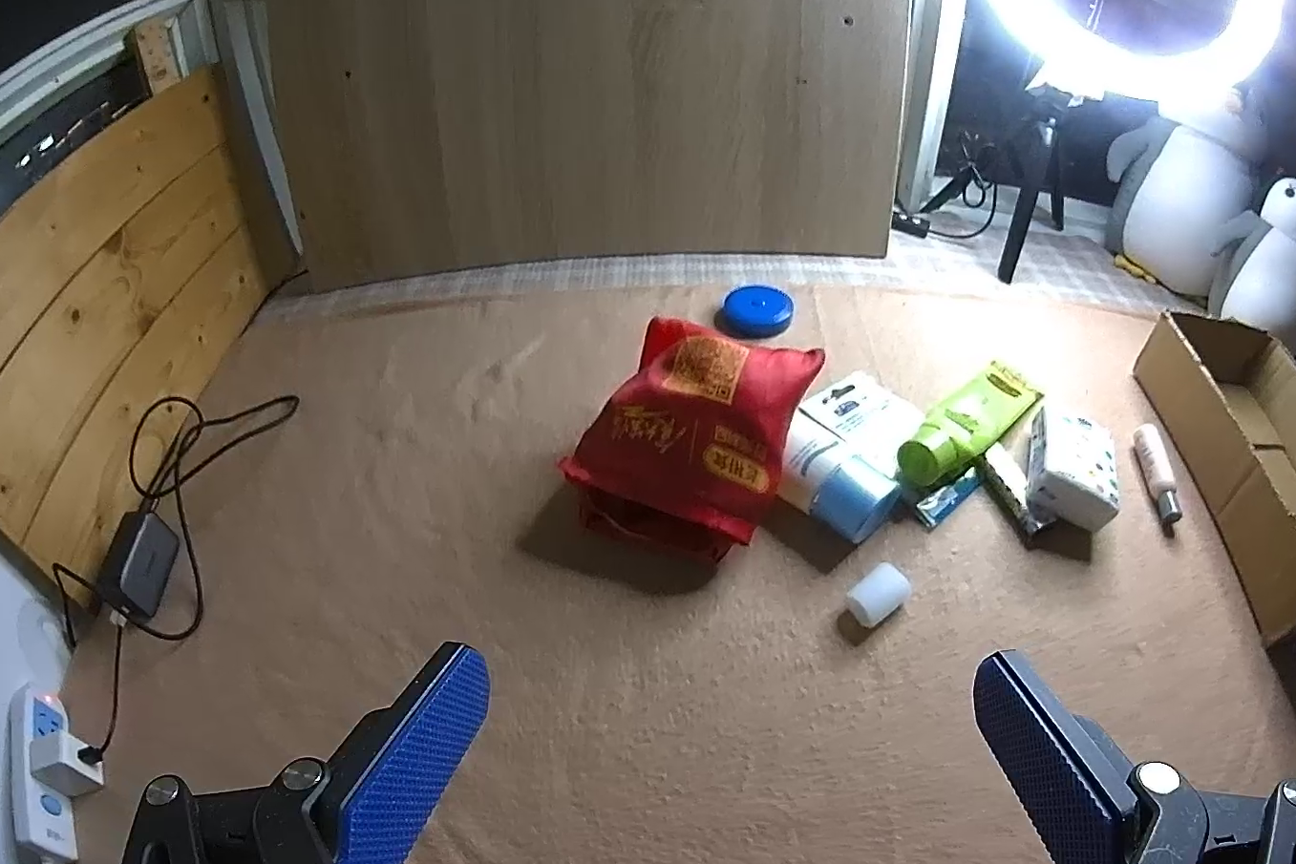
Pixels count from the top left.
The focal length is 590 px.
Figure out whether the blue lid or the small white cap is nearer the camera.
Answer:
The small white cap
Figure out whether the pink bottle or the red bag is nearer the camera.
Answer:
The red bag
What depth does the camera see the wooden panel at (cm)? Don't use digits.
Answer:
Thirty-six centimetres
What's the distance to the green tube from the camera position (cm)? Don't use digits.
Answer:
Thirty-three centimetres
width of the red bag (cm)? Don't use digits.
Answer:
Nine centimetres
